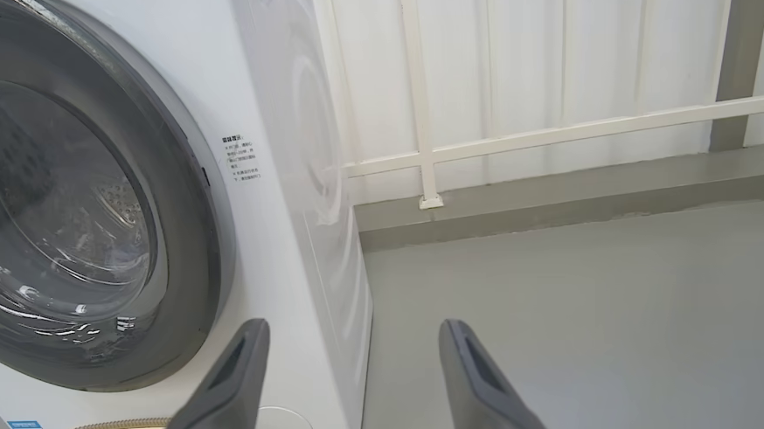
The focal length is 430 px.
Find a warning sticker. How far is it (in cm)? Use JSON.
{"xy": [238, 148], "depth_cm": 42.8}
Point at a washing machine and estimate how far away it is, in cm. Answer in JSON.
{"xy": [59, 108], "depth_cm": 44.4}
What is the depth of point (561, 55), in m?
1.090
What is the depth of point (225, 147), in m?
0.429
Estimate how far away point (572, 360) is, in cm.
71.6
